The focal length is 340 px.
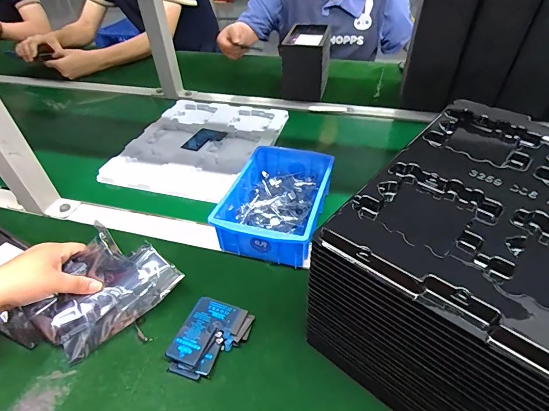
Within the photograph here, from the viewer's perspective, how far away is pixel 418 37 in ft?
2.301

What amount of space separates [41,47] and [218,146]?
77.4 cm

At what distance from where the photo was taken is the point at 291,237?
16.02 inches

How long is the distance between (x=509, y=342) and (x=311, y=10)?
1.200 meters

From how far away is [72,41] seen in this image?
1.192 metres

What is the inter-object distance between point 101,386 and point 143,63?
1050 mm

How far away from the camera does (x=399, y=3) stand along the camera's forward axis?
3.663 ft

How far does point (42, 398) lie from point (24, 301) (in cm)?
10.1

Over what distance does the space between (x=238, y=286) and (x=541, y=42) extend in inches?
28.90

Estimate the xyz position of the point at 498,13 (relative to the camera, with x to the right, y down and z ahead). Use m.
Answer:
(0.420, -0.362, 0.634)

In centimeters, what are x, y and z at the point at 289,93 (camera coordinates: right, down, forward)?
(4.3, -32.7, 98.7)

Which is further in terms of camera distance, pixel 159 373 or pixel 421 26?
pixel 421 26

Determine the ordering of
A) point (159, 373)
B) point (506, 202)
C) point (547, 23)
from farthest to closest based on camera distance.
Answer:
point (547, 23)
point (159, 373)
point (506, 202)

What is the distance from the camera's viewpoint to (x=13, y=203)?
1.937 ft

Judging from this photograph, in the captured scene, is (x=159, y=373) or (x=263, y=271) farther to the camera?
(x=263, y=271)

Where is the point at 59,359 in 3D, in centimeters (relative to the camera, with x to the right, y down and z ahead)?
(-23.7, 17.0, 37.1)

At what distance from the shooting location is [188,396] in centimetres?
33.9

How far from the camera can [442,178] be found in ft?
0.979

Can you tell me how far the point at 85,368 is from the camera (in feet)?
1.191

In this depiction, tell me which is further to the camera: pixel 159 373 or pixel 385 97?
pixel 385 97

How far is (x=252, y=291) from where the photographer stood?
43.1 cm

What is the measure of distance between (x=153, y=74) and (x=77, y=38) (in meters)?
0.346

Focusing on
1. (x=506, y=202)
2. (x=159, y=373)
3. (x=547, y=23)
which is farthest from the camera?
(x=547, y=23)
